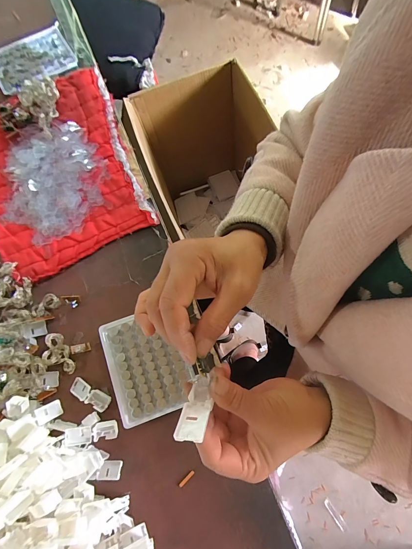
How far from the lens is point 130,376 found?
0.343 meters

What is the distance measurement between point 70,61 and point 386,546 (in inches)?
60.74

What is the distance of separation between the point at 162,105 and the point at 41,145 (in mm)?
489

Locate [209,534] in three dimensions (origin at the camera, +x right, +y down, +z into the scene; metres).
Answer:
(0.005, 0.300, 0.290)

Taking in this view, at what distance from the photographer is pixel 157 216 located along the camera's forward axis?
0.427 meters

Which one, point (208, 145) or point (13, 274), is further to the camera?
point (208, 145)

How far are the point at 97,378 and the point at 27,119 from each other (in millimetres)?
414

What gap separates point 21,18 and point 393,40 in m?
0.701

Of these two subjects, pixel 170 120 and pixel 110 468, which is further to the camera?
pixel 170 120

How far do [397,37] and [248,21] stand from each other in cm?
182.2

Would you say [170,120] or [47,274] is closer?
[47,274]

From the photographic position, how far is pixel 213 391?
196 mm

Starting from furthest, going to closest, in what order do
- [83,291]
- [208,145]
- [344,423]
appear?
[208,145]
[83,291]
[344,423]

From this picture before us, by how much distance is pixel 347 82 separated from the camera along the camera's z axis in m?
0.193

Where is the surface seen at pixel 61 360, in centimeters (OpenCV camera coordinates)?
(-18.0, 11.4, 37.0)

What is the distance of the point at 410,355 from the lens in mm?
184

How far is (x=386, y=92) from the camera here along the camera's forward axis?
0.595ft

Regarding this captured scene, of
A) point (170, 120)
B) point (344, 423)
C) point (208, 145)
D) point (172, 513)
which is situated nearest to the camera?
point (344, 423)

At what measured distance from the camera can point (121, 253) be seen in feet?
1.376

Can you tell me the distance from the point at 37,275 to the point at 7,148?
21.8 cm

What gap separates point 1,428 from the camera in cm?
32.4

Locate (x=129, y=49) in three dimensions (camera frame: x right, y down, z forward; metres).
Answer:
(-0.234, -0.721, 1.030)

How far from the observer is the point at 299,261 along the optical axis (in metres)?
0.243
